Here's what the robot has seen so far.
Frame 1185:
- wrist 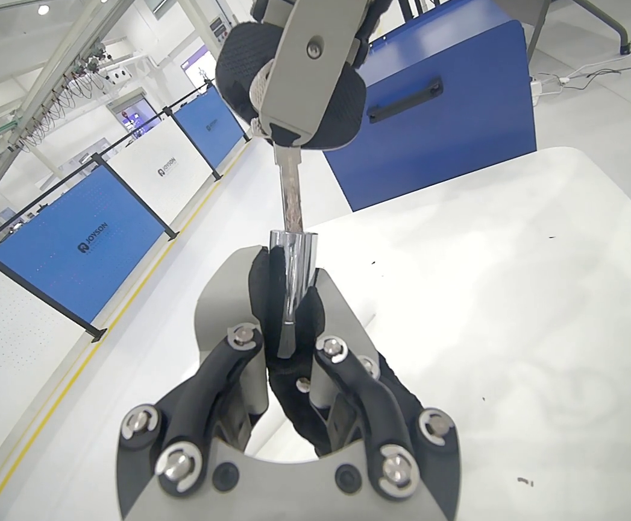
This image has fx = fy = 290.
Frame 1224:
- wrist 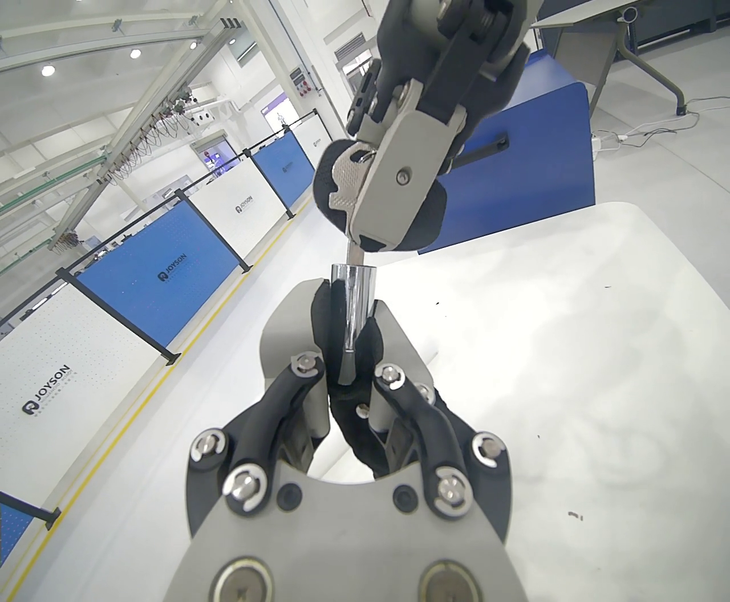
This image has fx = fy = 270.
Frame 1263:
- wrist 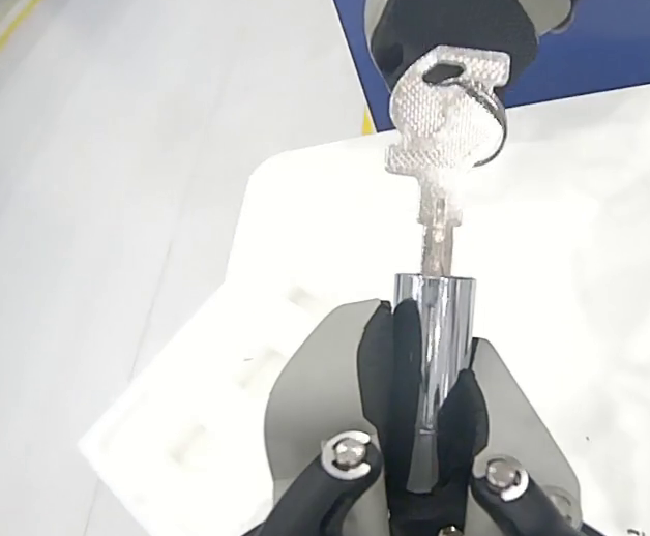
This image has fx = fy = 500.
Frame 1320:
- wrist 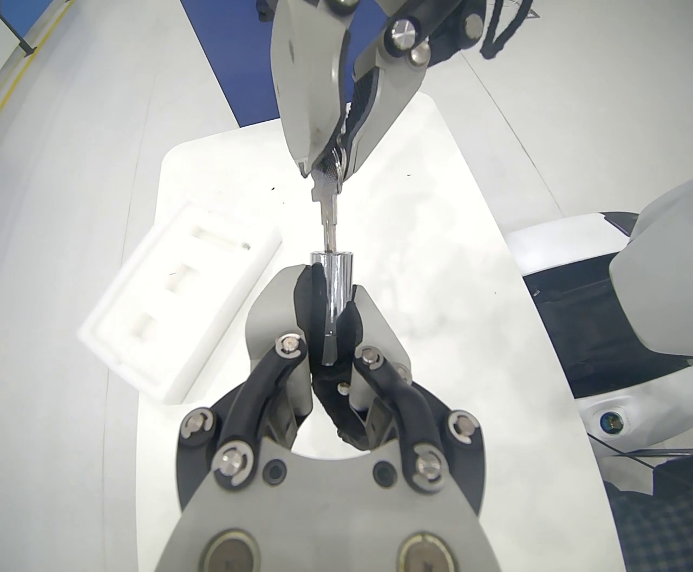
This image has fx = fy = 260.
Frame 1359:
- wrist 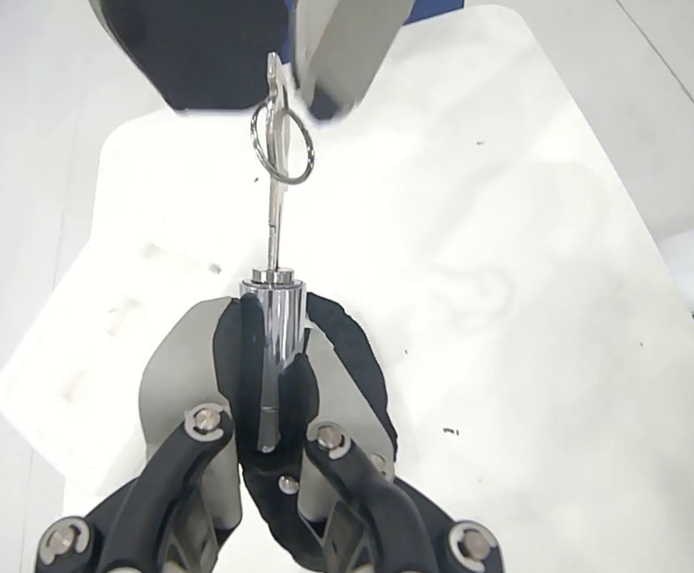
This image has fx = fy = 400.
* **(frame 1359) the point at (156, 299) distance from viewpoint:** 16 inches.
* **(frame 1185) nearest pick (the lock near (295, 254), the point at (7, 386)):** The lock near (295, 254).
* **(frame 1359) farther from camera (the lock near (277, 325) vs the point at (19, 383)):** The point at (19, 383).
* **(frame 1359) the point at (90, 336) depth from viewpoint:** 15 inches.
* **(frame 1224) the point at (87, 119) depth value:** 153 inches.
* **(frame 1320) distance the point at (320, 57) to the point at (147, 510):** 20 inches.
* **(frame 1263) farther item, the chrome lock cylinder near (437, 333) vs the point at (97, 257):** The point at (97, 257).
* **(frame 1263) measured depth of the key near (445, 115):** 5 inches.
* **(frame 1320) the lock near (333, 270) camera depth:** 4 inches.
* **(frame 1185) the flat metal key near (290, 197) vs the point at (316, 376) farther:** The flat metal key near (290, 197).
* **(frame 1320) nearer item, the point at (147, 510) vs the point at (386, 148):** The point at (147, 510).
